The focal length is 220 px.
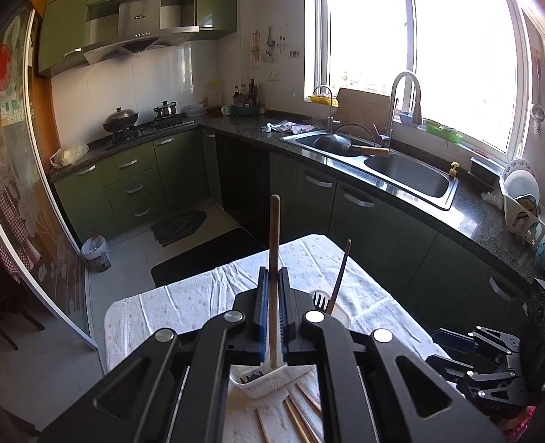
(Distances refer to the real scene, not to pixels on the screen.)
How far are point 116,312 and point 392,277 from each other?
0.86 meters

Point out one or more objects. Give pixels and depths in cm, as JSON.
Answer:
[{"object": "holder", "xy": [270, 379], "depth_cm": 18.4}, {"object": "wooden chopstick", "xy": [274, 258], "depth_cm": 11.8}, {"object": "sink counter", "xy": [398, 172], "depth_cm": 92.0}]

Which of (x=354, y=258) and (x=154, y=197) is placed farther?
(x=154, y=197)

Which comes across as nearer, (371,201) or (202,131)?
(371,201)

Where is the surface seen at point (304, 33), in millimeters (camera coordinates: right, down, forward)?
(218, -1284, 1077)

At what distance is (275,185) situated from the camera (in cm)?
108.1

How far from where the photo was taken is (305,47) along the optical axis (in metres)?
1.14

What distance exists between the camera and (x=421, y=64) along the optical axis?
2.465 ft

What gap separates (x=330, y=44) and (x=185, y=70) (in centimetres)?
139.4

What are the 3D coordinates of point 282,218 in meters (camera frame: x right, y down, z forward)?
(0.051, -0.014, 1.161)

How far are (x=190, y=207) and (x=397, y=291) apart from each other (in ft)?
5.98

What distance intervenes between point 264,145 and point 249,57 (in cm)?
121.5

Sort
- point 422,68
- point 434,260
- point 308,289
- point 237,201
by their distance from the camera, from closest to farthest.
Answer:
1. point 308,289
2. point 434,260
3. point 422,68
4. point 237,201

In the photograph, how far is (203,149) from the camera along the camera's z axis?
1.67 metres

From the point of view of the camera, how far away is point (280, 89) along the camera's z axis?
149.1 cm

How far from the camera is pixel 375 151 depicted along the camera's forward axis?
0.82 meters

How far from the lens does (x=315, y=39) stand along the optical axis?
44.30 inches

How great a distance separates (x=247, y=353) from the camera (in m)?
0.07
